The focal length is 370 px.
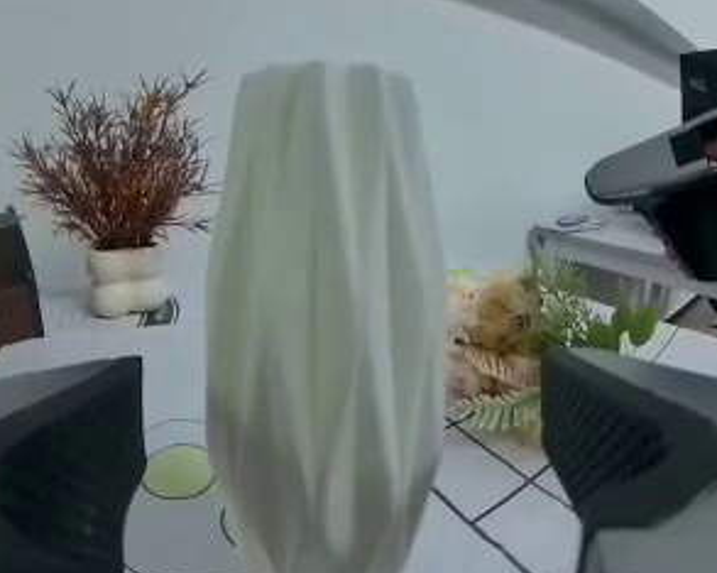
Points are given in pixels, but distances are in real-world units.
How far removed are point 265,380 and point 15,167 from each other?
675mm

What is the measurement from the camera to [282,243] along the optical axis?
0.08m

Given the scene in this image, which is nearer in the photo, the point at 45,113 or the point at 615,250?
the point at 45,113

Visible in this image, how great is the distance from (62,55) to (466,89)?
0.83 metres

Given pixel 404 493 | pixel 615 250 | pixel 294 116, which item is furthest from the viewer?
pixel 615 250

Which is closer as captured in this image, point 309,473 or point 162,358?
point 309,473

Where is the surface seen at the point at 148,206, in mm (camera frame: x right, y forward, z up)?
(-237, 375, 80)

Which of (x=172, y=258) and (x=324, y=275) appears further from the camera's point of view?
(x=172, y=258)

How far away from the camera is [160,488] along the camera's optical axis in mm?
202

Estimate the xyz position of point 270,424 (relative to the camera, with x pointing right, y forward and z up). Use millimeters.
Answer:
(-21, 92, -35)

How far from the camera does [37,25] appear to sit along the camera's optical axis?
382 millimetres

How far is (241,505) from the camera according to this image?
0.11 meters

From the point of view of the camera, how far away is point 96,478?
0.06 meters

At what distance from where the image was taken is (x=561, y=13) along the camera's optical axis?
0.83 meters

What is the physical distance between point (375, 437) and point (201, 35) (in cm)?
67.2

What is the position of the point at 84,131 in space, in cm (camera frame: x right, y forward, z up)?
(-27.1, 28.9, 13.7)

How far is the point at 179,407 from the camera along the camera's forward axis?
27.4 centimetres

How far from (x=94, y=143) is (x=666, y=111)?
2058 mm

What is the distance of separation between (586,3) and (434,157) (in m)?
0.83

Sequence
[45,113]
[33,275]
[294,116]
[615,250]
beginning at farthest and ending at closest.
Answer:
1. [615,250]
2. [45,113]
3. [33,275]
4. [294,116]

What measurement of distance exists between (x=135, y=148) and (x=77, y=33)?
34.7cm

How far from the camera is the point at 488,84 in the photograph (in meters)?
0.79

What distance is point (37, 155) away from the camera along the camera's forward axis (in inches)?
11.27
